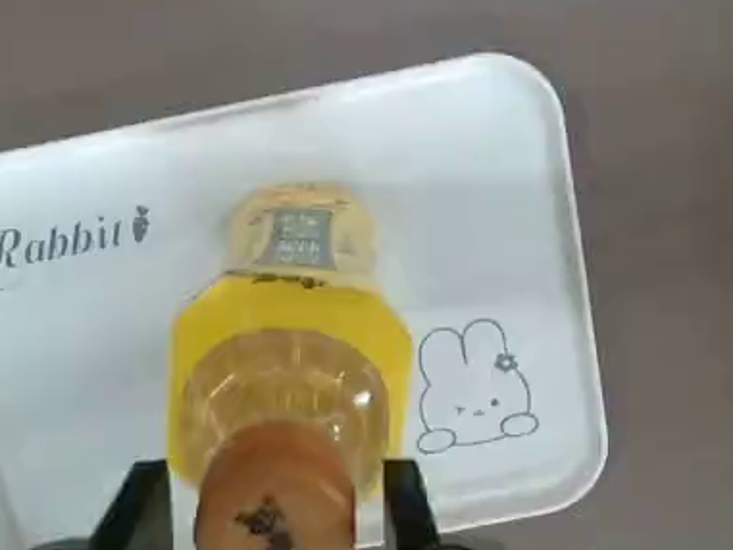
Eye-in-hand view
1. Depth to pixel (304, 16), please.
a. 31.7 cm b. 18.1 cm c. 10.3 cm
a
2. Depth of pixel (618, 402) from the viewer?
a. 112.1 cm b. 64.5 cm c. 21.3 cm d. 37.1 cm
d
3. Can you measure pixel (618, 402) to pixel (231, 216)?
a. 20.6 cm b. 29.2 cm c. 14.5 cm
a
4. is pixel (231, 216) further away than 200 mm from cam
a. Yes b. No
a
